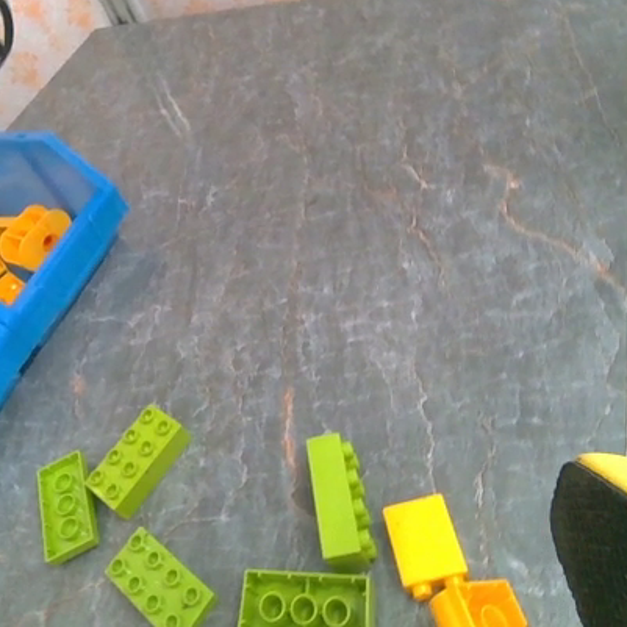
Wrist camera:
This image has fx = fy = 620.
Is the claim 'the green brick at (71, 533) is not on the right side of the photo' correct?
yes

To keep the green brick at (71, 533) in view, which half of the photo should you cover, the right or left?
right

